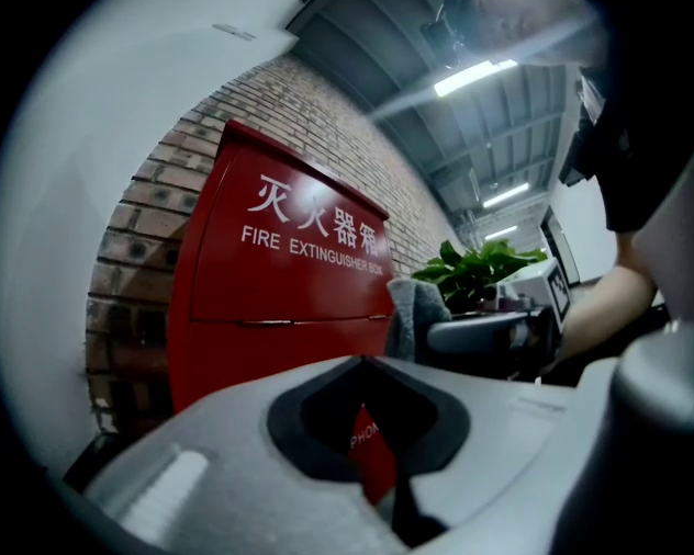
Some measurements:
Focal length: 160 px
What's the depth of point (272, 181) in this frame? (in centimeters) Answer: 18 centimetres
I want to know how far point (424, 194) is from the camera. (in centimeters) Answer: 200 centimetres
What distance separates point (259, 262) from the camera? (in centimeters) Answer: 15 centimetres
Tell me the distance from the viewpoint to point (336, 126). (in centimeters) Answer: 80 centimetres
